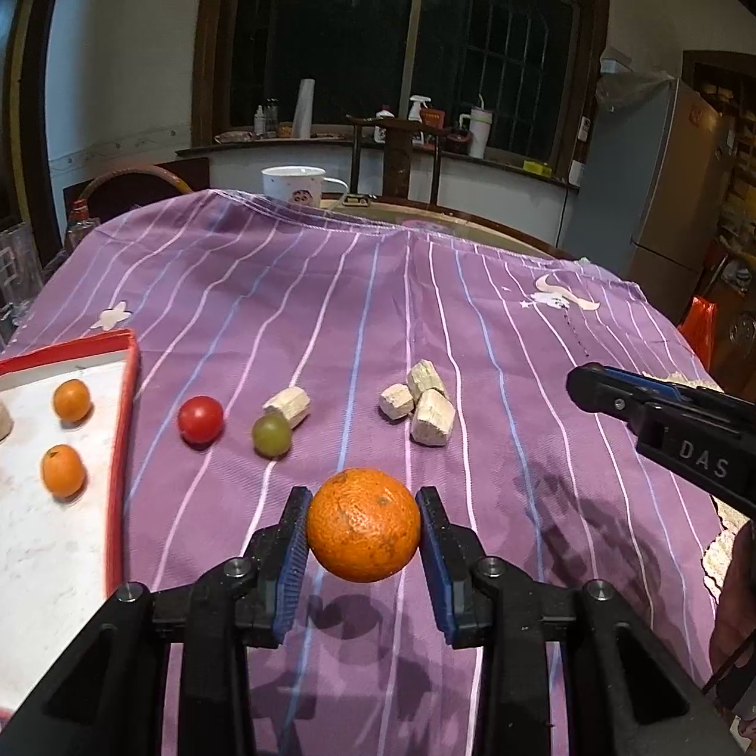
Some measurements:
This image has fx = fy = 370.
front-most of the red tomato at pixel <202, 412>, the white mug at pixel <294, 184> = The red tomato.
the beige chunk at pixel <433, 418> camera distance = 9.2 inches.
the green grape at pixel <271, 431> grip opening = 1.0 inches.
